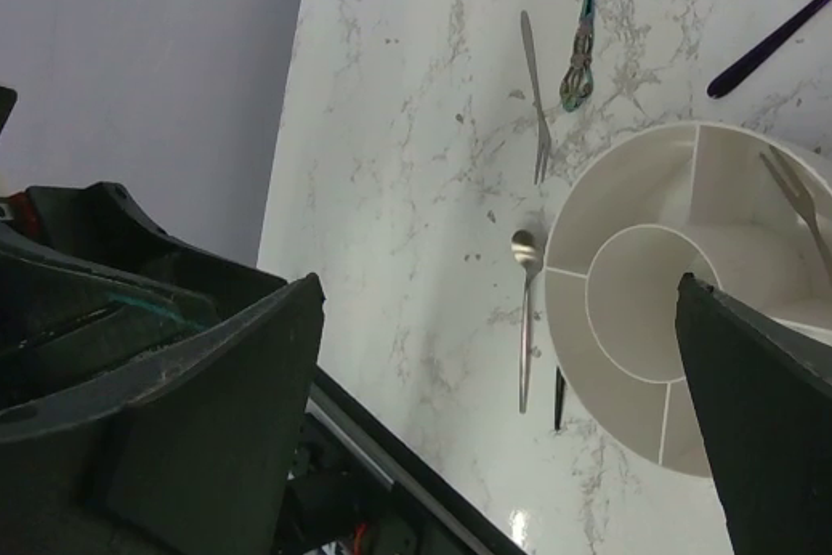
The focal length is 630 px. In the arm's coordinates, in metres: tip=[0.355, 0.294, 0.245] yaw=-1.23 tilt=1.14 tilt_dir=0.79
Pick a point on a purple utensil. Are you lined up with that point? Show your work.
Purple utensil: at (773, 44)
Going straight down, the gripper lands at: (809, 275)
Error right in the image ≈ -0.010 m
Error up in the image ≈ 0.122 m
Image right, in the arm's axes = (cos(yaw), sin(yaw)) = (cos(-1.23), sin(-1.23)) = (0.334, -0.942)
Image up, in the arm's axes = (-sin(yaw), cos(yaw)) = (0.942, 0.334)
Move = error right · image right + error up · image up = -0.010 · (0.334, -0.942) + 0.122 · (0.942, 0.334) = (0.112, 0.050) m
New position = tip + move = (0.355, 0.294) + (0.112, 0.050) = (0.467, 0.344) m
Distance to move = √(0.112² + 0.050²) = 0.123 m
Lined up (within 0.02 m)? 0.123 ≥ 0.02, so no
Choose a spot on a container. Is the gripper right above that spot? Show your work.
Container: at (637, 300)
Going straight down, the gripper lands at: (809, 275)
Error right in the image ≈ -0.039 m
Error up in the image ≈ -0.008 m
Image right, in the arm's axes = (cos(yaw), sin(yaw)) = (cos(-1.23), sin(-1.23)) = (0.334, -0.942)
Image up, in the arm's axes = (-sin(yaw), cos(yaw)) = (0.942, 0.334)
Move = error right · image right + error up · image up = -0.039 · (0.334, -0.942) + (-0.008) · (0.942, 0.334) = (-0.021, 0.034) m
New position = tip + move = (0.355, 0.294) + (-0.021, 0.034) = (0.334, 0.328) m
Distance to move = √((-0.021)² + 0.034²) = 0.040 m
Lined up (within 0.02 m)? 0.040 ≥ 0.02, so no
